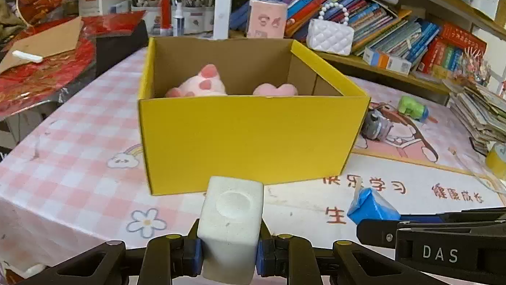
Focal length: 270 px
In this wrist-camera shot, is the white block at [232, 228] to the right or the left of the blue packet? left
If the robot picked up the blue packet and carried it over to the open yellow cardboard box at [248, 141], would it move up or down in the image? up
Direction in the image for moving the open yellow cardboard box at [248, 141] to the white block at [232, 228]? Answer up or down. down
Which side of the image would the open yellow cardboard box at [248, 141] move toward on its way to the blue packet, the left or the right? right
